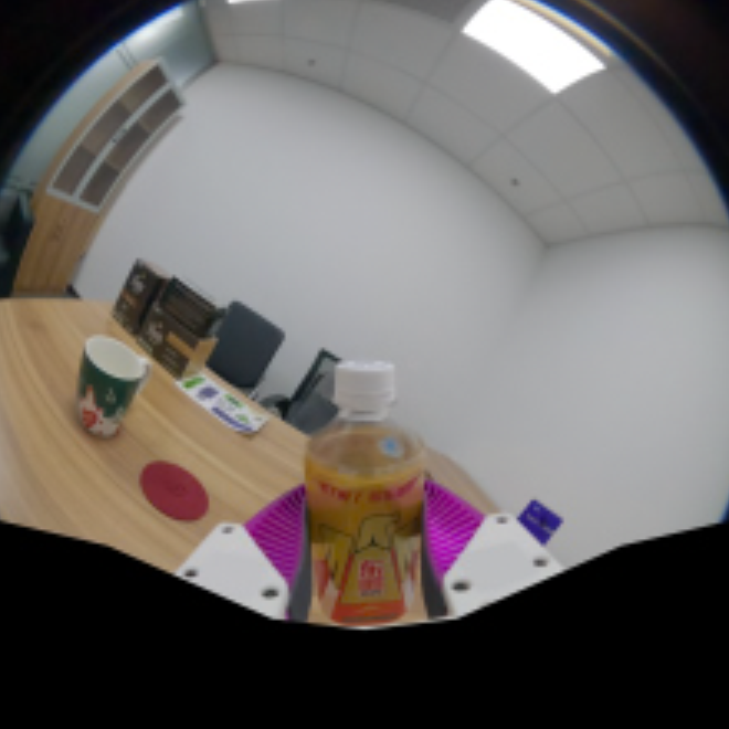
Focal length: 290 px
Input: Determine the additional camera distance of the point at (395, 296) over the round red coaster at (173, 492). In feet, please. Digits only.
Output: 4.9
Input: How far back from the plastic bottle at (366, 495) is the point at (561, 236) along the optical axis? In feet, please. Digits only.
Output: 5.2
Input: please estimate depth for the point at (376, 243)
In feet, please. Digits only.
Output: 5.5
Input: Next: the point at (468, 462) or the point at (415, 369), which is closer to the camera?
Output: point at (468, 462)
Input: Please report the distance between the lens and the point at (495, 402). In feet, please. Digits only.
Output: 5.4
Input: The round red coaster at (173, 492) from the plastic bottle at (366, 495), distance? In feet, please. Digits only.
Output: 0.9
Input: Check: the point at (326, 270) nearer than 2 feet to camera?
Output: No.
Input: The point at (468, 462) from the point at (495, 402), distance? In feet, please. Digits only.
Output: 1.3
